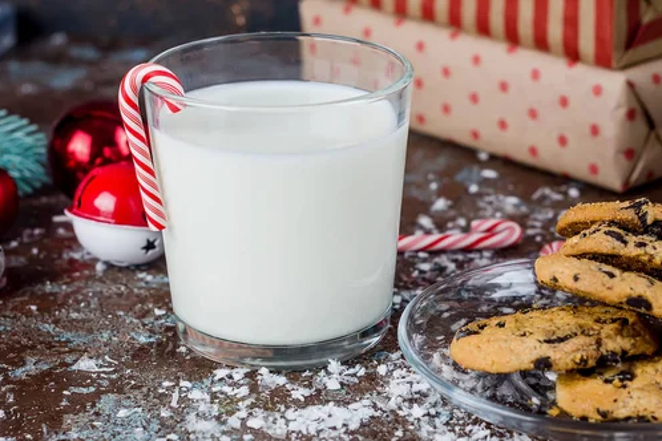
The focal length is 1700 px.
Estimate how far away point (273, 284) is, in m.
0.516
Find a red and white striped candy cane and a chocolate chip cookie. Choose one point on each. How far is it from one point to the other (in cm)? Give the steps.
Red and white striped candy cane: pixel (140, 133), depth ≈ 52.8 cm
Chocolate chip cookie: pixel (553, 340), depth ≈ 48.3 cm
Gap in the image plane ≈ 13.7 cm
Depth gap = 52.8 - 48.3 = 4.5 cm
Straight-line distance = √(gap in the image plane² + depth gap²) = √(13.7² + 4.5²) = 14.4 cm
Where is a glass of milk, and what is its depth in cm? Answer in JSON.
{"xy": [281, 193], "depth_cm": 50.2}
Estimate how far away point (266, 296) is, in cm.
51.8
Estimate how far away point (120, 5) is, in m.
0.902
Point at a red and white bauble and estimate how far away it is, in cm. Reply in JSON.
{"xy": [113, 217], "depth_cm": 59.2}
